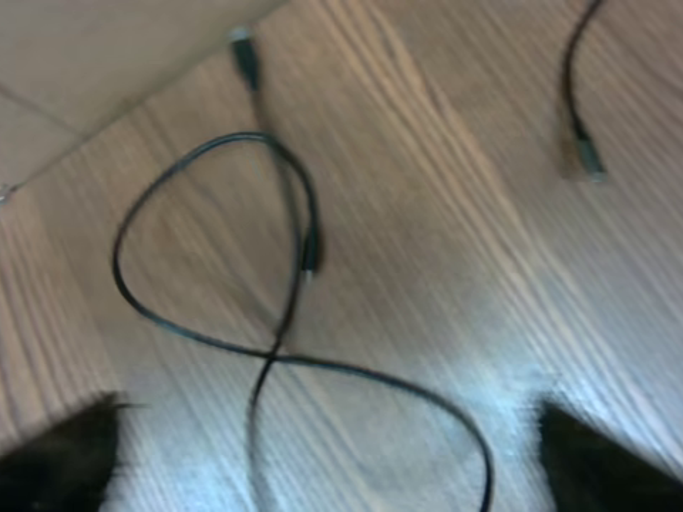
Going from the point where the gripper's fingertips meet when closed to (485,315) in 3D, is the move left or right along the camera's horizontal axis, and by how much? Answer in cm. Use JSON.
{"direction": "right", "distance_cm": 9.1}

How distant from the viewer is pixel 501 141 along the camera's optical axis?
0.29m

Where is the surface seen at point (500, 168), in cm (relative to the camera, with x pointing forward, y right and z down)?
(29.3, 10.0, -5.5)

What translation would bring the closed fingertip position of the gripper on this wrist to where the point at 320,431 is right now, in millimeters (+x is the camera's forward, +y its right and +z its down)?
(201, -11, 79)

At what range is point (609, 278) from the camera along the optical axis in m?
0.28

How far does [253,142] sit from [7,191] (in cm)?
19.4

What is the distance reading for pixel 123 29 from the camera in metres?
0.28

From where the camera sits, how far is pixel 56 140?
0.32 meters

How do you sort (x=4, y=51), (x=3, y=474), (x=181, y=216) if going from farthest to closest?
(x=181, y=216) → (x=4, y=51) → (x=3, y=474)

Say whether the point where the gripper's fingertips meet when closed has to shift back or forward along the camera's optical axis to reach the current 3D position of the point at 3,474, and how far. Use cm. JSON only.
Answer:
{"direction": "back", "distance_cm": 3.5}

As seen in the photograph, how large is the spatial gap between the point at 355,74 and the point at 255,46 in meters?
0.08

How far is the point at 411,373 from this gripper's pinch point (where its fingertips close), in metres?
0.20

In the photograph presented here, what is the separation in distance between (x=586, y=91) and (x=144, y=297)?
1.061 ft

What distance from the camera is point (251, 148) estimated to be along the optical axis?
0.32 metres

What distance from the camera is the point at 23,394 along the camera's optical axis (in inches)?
13.12

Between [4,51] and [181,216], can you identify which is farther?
[181,216]

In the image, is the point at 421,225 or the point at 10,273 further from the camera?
the point at 10,273

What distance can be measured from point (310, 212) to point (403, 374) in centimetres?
12.1

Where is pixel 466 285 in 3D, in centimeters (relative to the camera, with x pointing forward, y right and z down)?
(29.0, 7.8, 1.8)

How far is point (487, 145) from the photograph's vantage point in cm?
29.6

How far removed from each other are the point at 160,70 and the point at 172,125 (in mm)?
38

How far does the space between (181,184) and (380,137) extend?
144 mm

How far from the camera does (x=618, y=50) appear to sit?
0.29m

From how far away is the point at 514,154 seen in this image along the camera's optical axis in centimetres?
29.3

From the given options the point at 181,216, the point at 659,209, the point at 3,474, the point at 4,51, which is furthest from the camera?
the point at 181,216

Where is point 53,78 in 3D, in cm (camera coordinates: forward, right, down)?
(27.5, -17.4, -10.7)
